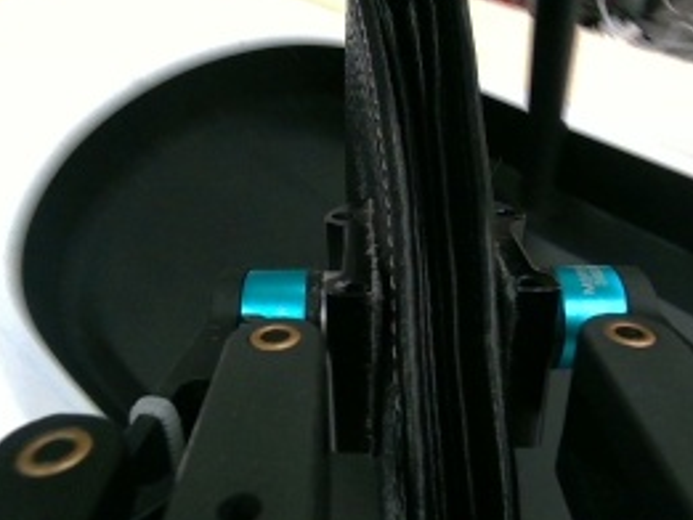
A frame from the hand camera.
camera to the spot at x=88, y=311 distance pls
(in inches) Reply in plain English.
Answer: As far as I can tell, the spot at x=88, y=311 is 8.0 in from the camera.
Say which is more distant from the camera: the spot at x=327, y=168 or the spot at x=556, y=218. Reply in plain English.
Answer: Of the spot at x=327, y=168 and the spot at x=556, y=218, the camera is farther from the spot at x=327, y=168.
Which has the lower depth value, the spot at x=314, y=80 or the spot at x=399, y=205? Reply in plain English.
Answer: Out of the spot at x=314, y=80 and the spot at x=399, y=205, closest to the camera is the spot at x=399, y=205.
